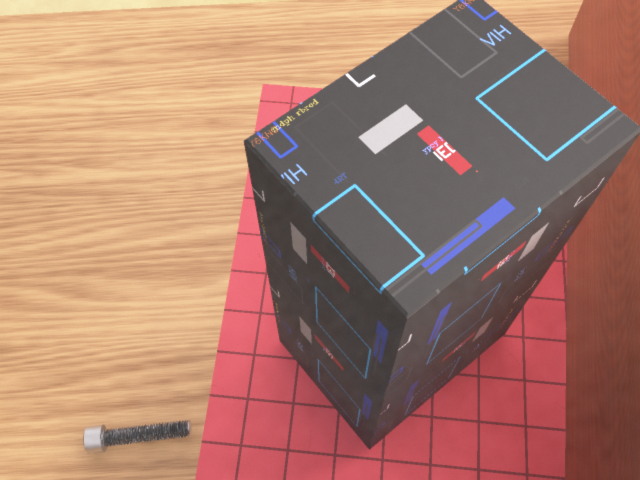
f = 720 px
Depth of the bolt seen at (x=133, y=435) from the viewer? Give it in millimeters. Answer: 323 millimeters.
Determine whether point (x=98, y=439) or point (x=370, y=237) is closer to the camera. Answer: Point (x=370, y=237) is in front.
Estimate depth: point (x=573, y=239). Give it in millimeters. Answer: 363 millimeters, roughly.
